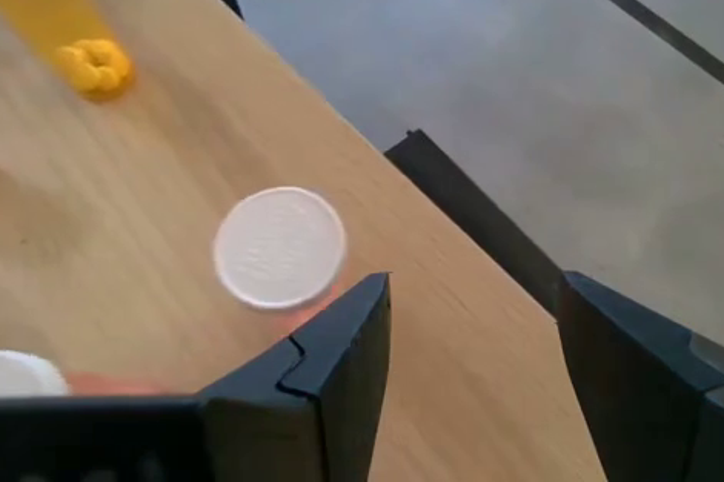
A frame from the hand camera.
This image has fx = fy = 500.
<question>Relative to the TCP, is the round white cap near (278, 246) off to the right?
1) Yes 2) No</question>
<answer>2)</answer>
